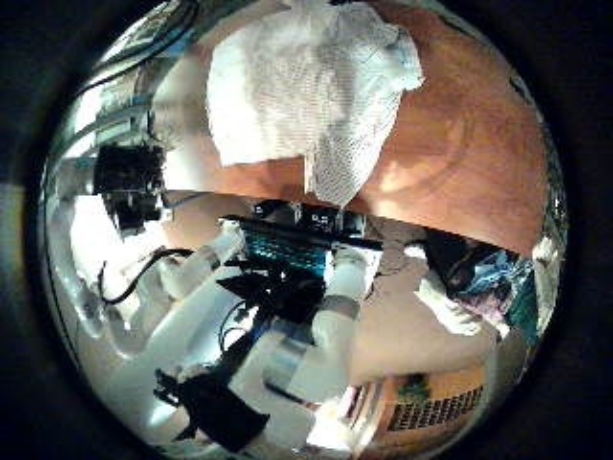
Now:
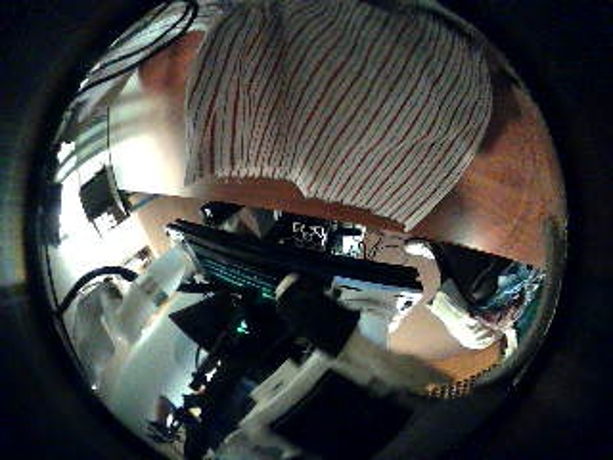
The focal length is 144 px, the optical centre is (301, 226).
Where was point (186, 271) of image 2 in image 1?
[234, 250]
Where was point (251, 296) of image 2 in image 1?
[281, 265]
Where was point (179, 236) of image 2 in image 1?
[233, 224]
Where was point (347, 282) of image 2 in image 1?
[339, 244]
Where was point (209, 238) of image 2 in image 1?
[259, 224]
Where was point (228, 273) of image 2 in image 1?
[268, 248]
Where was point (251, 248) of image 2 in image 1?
[288, 229]
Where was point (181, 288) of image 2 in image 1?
[226, 263]
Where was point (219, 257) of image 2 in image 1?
[264, 237]
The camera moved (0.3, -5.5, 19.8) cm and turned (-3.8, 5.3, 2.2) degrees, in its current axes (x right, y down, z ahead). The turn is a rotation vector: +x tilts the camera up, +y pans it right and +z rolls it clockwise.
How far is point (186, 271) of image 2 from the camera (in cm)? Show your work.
Same point in image 1: (234, 250)
Lens distortion: too large to triangulate
Estimated depth ≈ 31.0 cm
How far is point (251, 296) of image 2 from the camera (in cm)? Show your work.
Same point in image 1: (281, 265)
Lens distortion: too large to triangulate
Estimated depth ≈ 31.6 cm
